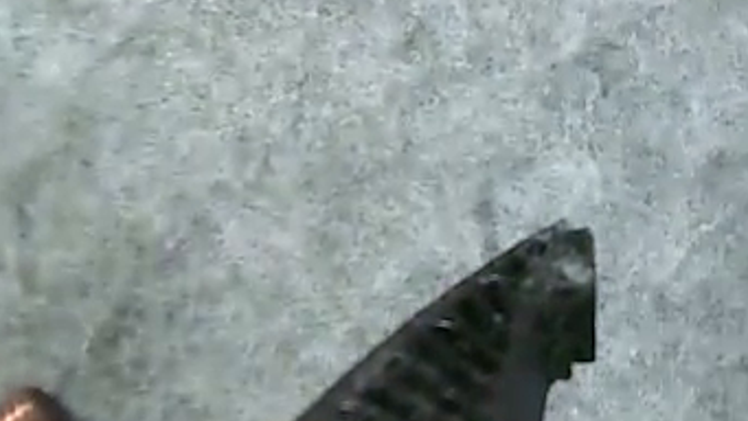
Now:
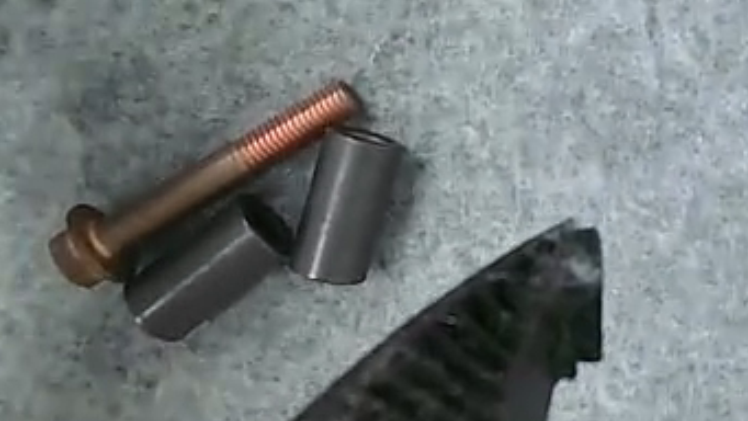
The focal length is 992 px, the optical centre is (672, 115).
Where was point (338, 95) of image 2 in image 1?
[22, 410]
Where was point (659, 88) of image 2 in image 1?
hidden
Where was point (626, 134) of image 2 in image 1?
hidden
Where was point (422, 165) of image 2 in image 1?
out of view
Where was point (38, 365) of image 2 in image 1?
out of view
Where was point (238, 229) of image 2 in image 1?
out of view
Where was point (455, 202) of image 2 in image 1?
out of view
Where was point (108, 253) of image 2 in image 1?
out of view
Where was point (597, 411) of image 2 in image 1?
out of view
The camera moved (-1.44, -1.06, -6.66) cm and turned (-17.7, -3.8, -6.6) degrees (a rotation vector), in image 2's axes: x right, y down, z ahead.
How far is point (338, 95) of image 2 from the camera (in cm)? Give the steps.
Match in image 1: (22, 410)
Lens distortion: small
Without the rotation = (22, 410) rotated by (17.7, 3.8, 6.6) degrees = (120, 24)
Shift in x = 120 − 338 = -218 px
Pixels from centre = 120 − 672 = -552 px
Depth = (focal length × move right − pixels from centre × move ahead) ÷ shift = (992 × (-1.44) − (-552) × (-6.66)) ÷ (-218) = (-1428.48 − 3676.32) ÷ (-218) = -5104.8 ÷ (-218) = 23.4 cm
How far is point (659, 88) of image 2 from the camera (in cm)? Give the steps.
Match in image 1: hidden, so can't triangulate
Depth ≈ 24.1 cm
